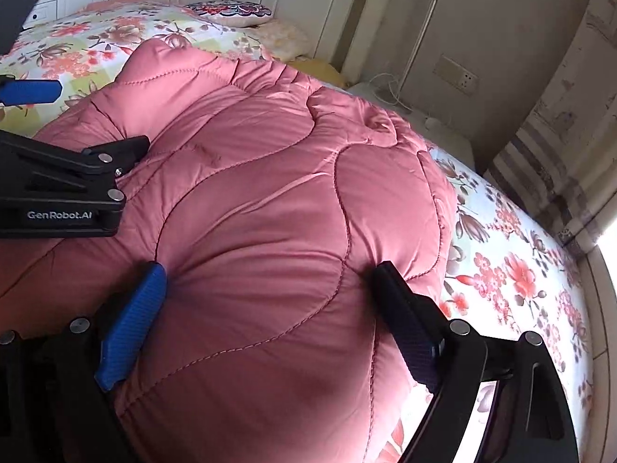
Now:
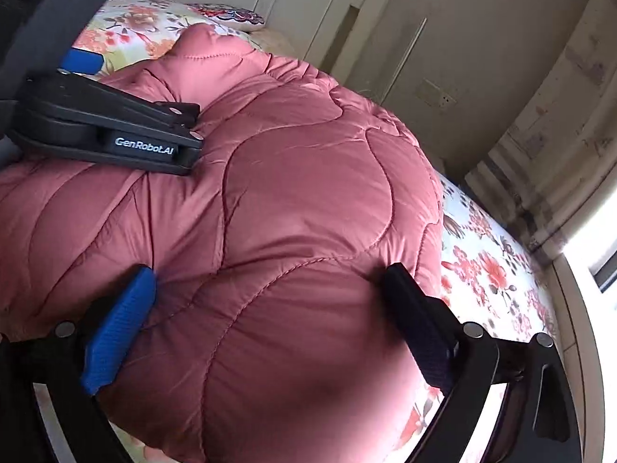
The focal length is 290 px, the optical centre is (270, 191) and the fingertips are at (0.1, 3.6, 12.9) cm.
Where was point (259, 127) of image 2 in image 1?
[196, 172]
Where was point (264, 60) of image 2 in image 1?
[228, 68]
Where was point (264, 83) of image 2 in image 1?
[224, 98]
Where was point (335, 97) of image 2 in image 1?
[314, 103]
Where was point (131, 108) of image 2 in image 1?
[46, 173]
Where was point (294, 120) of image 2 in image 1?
[238, 153]
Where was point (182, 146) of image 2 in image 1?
[99, 210]
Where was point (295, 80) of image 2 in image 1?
[264, 89]
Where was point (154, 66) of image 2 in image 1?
[98, 98]
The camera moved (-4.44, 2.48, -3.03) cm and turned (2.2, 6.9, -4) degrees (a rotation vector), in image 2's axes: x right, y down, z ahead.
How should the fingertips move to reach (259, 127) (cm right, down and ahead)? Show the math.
Match in image 1: (196, 172)
Lens distortion: small
Corrected for the turn = (196, 172) rotated by (-2.2, -6.9, 4) degrees = (159, 176)
Parallax in x = 159 − 259 = -100 px
Pixels from centre = 159 − 270 = -111 px
Depth = (focal length × move right − pixels from centre × move ahead) ÷ parallax = (290 × (-4.44) − (-111) × (-3.03)) ÷ (-100) = (-1287.6 − 336.33) ÷ (-100) = -1623.93 ÷ (-100) = 16.2 cm
Right of the camera = (x − centre x) × depth ÷ focal length = (259 − 270) × 16.2 ÷ 290 = -0.6 cm
Down from the camera = (y − centre y) × depth ÷ focal length = (127 − 191) × 16.2 ÷ 290 = -3.6 cm
From the fingertips = (right, down, depth) − fingertips = (-0.6, -3.6, 16.2) − (0.1, 3.6, 12.9) = (-0.7, -7.2, 3.3) cm
Would closing now pinch that exact spot? no
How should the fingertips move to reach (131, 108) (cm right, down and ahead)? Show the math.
Match in image 1: (46, 173)
Lens distortion: too large to triangulate
Depth by eye ≈ 11.2 cm
Right of the camera ≈ -6.0 cm
Down from the camera ≈ -3.6 cm
From the fingertips = (right, down, depth) − fingertips = (-6.0, -3.6, 11.2) − (0.1, 3.6, 12.9) = (-6.1, -7.2, -1.7) cm
Would closing now pinch that exact spot? no
